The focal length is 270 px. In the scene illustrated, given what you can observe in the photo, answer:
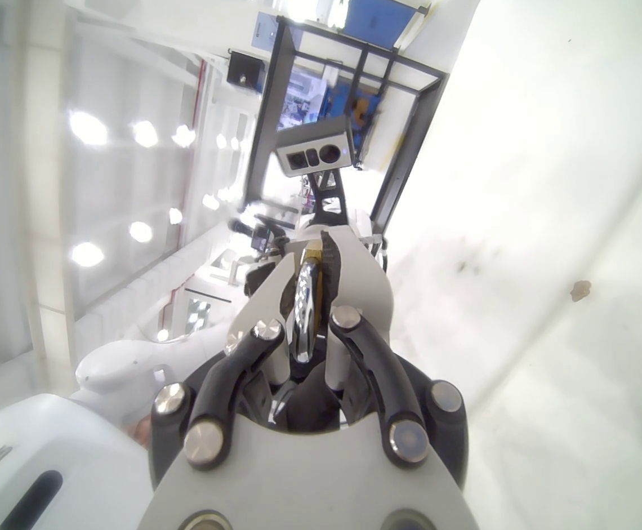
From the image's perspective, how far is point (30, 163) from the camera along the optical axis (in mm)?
2457

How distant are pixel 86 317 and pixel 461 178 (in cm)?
470.8

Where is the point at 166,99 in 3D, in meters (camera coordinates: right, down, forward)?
(-2.377, -2.520, 3.874)

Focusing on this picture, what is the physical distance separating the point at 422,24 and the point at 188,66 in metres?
3.35

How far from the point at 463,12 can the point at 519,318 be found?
2.95 m

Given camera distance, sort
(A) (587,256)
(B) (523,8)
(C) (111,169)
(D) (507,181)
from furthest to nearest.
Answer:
1. (C) (111,169)
2. (B) (523,8)
3. (D) (507,181)
4. (A) (587,256)

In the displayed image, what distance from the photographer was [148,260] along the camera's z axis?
4.63 meters

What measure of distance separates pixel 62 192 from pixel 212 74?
2.91 meters

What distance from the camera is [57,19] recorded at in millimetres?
2134

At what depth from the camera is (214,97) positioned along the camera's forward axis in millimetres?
4313

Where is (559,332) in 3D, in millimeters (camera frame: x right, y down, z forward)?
(156, 45, 177)

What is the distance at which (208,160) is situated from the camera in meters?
5.02

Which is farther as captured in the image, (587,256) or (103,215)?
(103,215)

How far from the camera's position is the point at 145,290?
4.43m

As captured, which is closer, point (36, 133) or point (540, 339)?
point (540, 339)

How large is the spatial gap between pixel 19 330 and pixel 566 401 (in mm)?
4617

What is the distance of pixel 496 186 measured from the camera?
0.28 metres

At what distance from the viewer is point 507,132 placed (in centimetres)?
28.2

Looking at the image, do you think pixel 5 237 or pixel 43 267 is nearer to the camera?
pixel 5 237

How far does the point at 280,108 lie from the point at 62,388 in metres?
4.53

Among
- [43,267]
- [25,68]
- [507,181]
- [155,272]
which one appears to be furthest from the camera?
[155,272]

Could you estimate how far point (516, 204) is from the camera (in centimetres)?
24.5

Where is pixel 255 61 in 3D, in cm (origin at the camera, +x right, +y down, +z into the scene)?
(-76.4, -231.8, 294.7)
